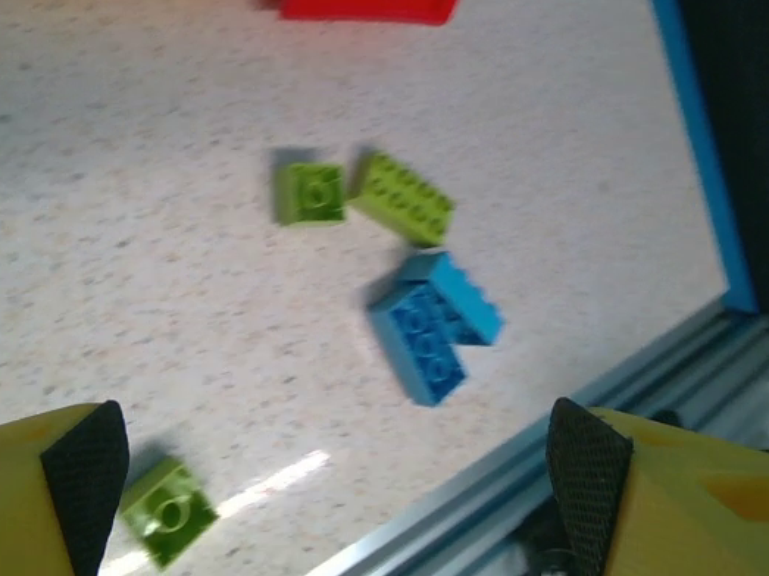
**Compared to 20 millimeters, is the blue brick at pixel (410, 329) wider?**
yes

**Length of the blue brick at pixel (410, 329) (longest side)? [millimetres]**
68

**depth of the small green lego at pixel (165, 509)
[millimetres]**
244

